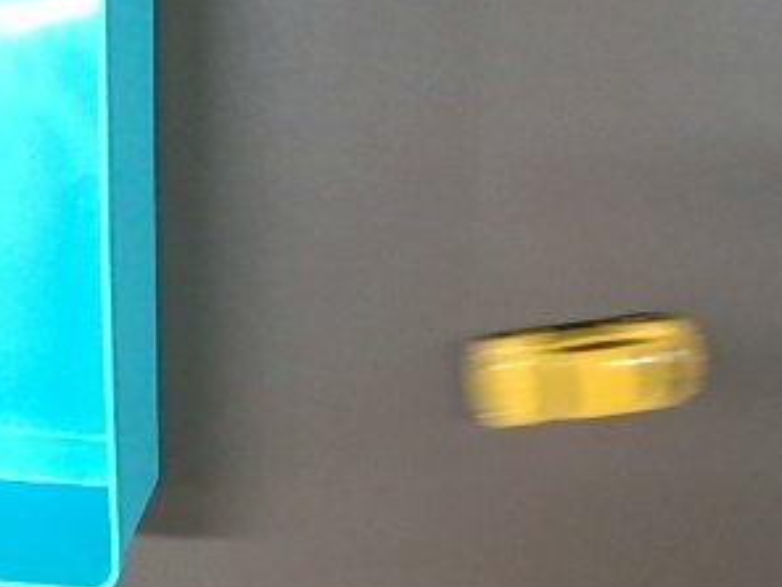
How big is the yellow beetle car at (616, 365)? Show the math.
Actual span ≈ 12.5 cm
Endpoints: (467, 386), (705, 354)
Apparent span = √((705 − 467)² + (386 − 354)²) = 240 px
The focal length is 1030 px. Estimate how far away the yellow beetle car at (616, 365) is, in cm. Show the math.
Distance = focal length × actual span / apparent span = 1030 × 12.5 / 240 = 53.6 cm
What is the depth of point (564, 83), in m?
0.503
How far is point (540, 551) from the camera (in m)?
0.567
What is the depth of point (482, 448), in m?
0.553
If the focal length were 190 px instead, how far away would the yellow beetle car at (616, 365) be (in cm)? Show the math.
Distance = focal length × actual span / apparent span = 190 × 12.5 / 240 = 9.9 cm
